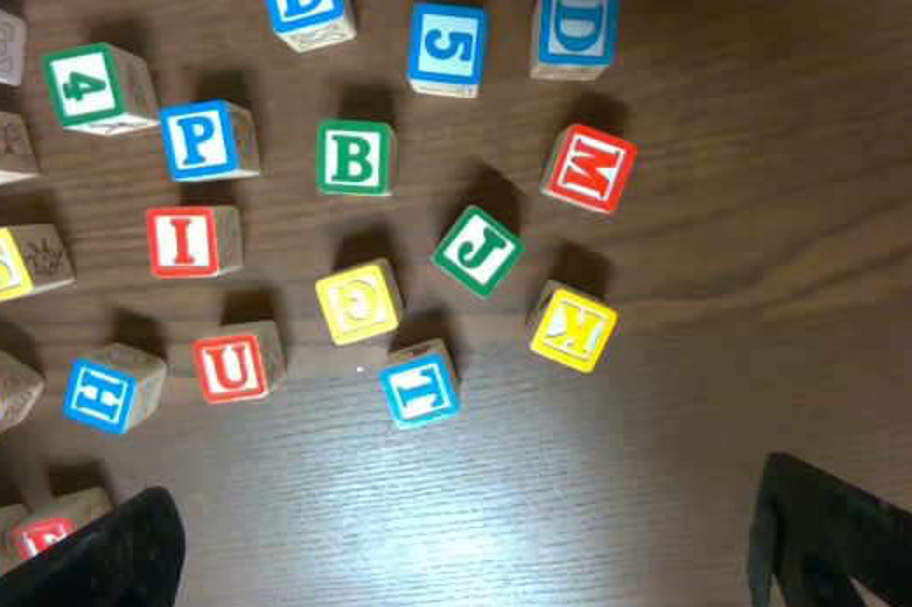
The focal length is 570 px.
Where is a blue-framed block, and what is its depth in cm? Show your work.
Pixel: (448, 79)
Edges: (410, 41), (483, 48)
Size in the image = √((483 - 410)² + (48 - 41)²) = 73 px
True size ≈ 3.0 cm
Distance = focal length · true size / size in the image = 570 · 3.0 / 73 = 23.4 cm
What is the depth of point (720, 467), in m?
0.295
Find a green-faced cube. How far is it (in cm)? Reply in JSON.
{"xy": [98, 79], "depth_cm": 23.7}
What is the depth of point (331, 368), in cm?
29.0
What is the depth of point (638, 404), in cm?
29.0
